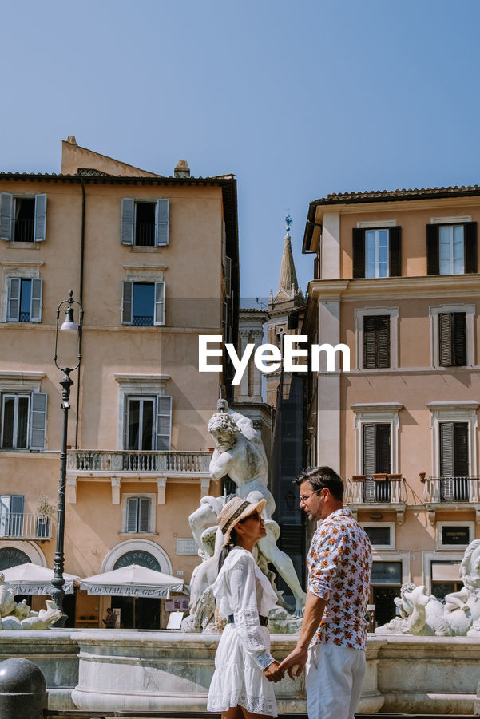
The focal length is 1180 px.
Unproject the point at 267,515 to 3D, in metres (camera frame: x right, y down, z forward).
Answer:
(0.28, 1.58, 11.98)

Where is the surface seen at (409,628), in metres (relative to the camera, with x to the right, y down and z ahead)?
(1.65, 2.62, 11.48)

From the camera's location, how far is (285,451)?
232 feet

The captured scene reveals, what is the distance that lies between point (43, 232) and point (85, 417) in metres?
6.30

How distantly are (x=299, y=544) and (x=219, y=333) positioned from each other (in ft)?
73.1

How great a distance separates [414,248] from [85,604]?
15.5 metres

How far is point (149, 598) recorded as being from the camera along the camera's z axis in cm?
3532

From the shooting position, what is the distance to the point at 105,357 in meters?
37.7

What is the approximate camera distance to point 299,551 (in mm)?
56503

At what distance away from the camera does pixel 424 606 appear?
11534mm

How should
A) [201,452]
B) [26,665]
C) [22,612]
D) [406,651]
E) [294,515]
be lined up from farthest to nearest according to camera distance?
[294,515]
[201,452]
[22,612]
[406,651]
[26,665]

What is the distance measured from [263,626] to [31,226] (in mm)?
33818

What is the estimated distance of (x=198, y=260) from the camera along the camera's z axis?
38.7m

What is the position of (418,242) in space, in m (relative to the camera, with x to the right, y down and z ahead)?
(5.89, -3.86, 38.90)

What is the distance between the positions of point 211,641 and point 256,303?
6562 cm

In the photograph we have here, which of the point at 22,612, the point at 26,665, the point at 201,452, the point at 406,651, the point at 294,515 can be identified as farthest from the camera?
the point at 294,515

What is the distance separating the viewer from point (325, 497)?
20.3ft

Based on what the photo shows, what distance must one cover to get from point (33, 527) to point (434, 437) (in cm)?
1274

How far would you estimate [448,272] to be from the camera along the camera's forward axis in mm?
38515

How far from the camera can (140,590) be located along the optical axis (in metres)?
30.3

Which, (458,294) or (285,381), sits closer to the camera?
(458,294)

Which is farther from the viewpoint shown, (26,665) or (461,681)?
(461,681)

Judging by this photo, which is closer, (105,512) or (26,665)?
(26,665)
